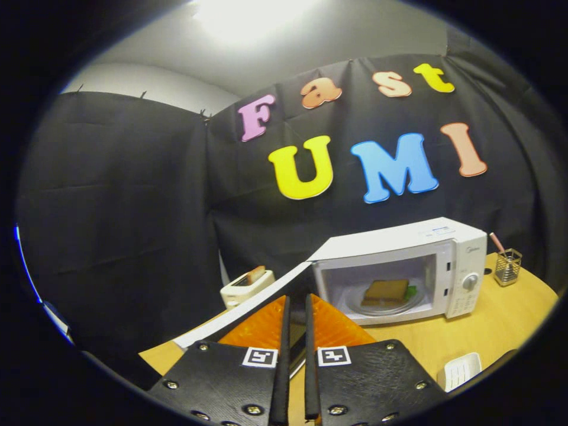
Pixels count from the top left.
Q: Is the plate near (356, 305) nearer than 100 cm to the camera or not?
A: yes
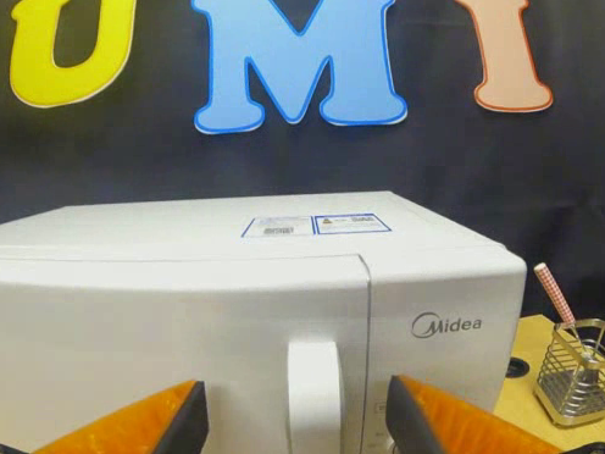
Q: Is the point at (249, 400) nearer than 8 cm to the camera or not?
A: no
